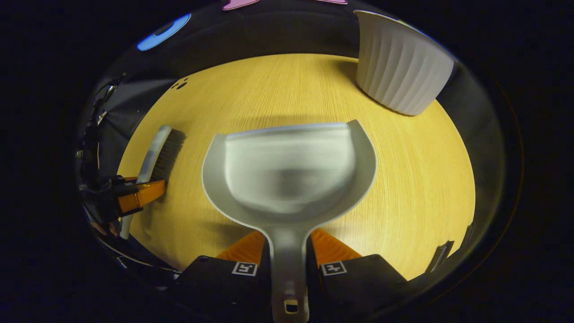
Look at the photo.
**distance camera the spot at pixel [389, 222]
(Unit: cm)**
14.1

**Judging by depth only, is the spot at pixel [196, 143] nearer to the viewer than the spot at pixel [388, 181]? (Y/N)**
N

**Estimate depth: the spot at pixel [385, 256]. (Unit: cm)**
12.0

**How far is the white dustpan at [289, 173] from me, looking through this camera (cm)?**
16.9

**How far from the camera would you say the spot at pixel [192, 112] is (cm)?**
26.7

**What is the distance between the camera and the spot at pixel [358, 211] (cm)?**
15.4

**How far does the spot at pixel [324, 188] lie from the point of view of this shot (cm)?**
15.5

**What is the true 3D distance from the spot at pixel [192, 112] to the white dustpan at [289, 173] (cm)?**
29.5

